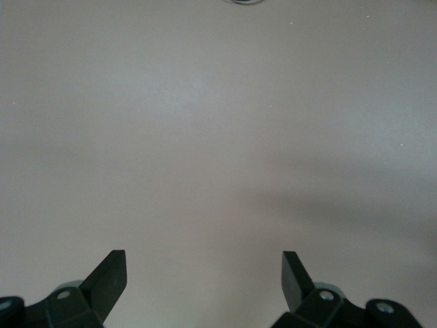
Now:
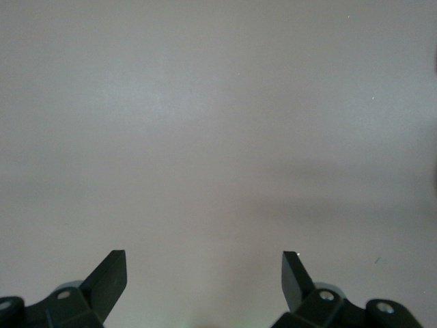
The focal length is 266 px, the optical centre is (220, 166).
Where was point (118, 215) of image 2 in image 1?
[138, 226]
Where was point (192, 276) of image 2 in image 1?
[202, 292]
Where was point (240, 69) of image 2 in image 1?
[273, 102]
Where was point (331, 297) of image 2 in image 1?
on the gripper
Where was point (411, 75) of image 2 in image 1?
out of view
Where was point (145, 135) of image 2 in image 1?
[172, 154]
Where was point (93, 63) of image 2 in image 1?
[131, 80]
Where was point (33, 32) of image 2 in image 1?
[78, 45]
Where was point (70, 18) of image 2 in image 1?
[114, 35]
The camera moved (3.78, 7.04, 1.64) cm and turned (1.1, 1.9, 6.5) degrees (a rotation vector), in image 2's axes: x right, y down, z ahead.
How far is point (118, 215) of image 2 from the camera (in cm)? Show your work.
Match in image 1: (138, 226)
Lens distortion: small
Corrected for the turn = (138, 226) rotated by (-1.1, -1.9, -6.5) degrees = (136, 242)
Parallax in y = 242 − 215 = 27 px
Pixels from centre = 242 − 166 = 76 px
Depth = (focal length × move down − pixels from centre × move ahead) / parallax = (266 × 7.04 − 76 × 1.64) / 27 = (1872.64 − 124.64) / 27 = 1748 / 27 = 64.7 cm
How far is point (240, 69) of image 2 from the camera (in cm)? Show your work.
Match in image 1: (273, 102)
Lens distortion: small
Corrected for the turn = (273, 102) rotated by (-1.1, -1.9, -6.5) degrees = (256, 103)
Parallax in y = 103 − 69 = 34 px
Pixels from centre = 103 − 166 = -63 px
Depth = (focal length × move down − pixels from centre × move ahead) / parallax = (266 × 7.04 − (-63) × 1.64) / 34 = (1872.64 − (-103.32)) / 34 = 1975.96 / 34 = 58.1 cm
